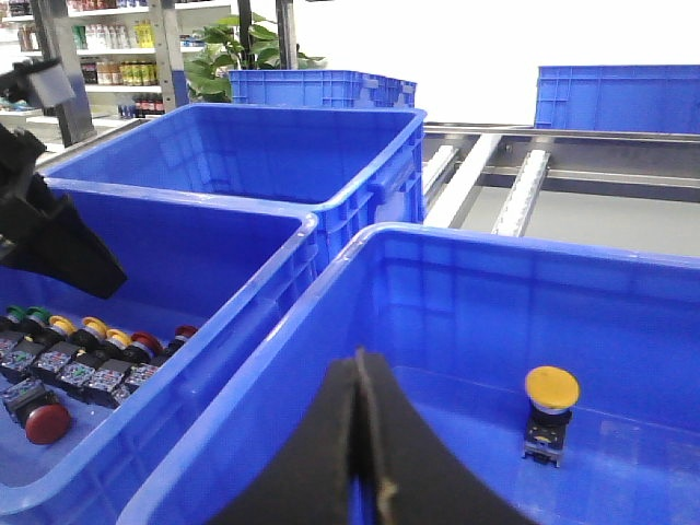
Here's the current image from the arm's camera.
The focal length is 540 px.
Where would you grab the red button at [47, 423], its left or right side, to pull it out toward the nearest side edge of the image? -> Left
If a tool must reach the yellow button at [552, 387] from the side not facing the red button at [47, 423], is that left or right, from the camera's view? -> Right
